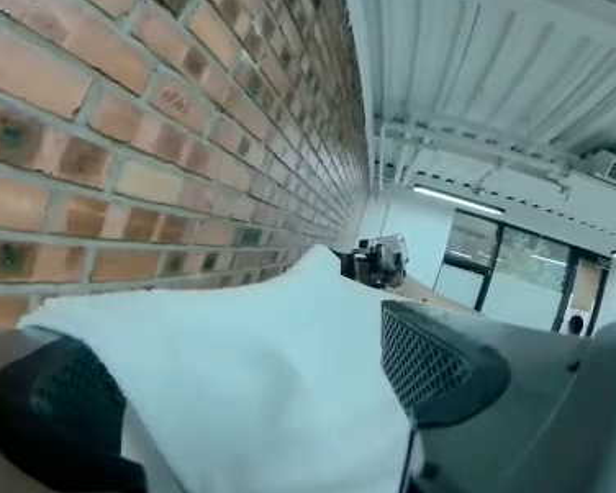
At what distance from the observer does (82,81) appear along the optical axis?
0.454 feet

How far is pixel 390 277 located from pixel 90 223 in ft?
1.573

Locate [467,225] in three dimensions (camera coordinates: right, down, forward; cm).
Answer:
(250.5, -23.8, 369.4)

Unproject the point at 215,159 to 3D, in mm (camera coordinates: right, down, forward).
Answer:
(-152, -142, 372)

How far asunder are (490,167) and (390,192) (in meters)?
1.488

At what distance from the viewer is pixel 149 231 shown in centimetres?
30.1

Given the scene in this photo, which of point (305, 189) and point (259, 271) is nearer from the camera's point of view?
point (259, 271)

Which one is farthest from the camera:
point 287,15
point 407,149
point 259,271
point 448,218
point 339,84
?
point 448,218

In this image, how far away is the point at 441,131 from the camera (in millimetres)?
2019

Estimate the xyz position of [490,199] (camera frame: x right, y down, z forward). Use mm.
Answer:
(2709, -568, 3322)

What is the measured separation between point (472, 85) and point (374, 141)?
3.577 ft

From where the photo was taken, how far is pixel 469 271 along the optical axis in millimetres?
3766

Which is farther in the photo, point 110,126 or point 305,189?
point 305,189

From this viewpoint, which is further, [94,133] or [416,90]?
[416,90]

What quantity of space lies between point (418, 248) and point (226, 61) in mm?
3887

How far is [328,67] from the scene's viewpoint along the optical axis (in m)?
0.686

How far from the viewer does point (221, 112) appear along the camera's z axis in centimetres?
34.0

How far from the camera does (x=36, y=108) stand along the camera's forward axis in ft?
0.369

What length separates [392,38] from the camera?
1.221 metres

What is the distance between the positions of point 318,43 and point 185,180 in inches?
22.63

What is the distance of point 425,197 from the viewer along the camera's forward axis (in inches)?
143.98

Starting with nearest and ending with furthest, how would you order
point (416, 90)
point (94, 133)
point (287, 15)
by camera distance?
point (94, 133), point (287, 15), point (416, 90)

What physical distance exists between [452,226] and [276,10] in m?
4.108
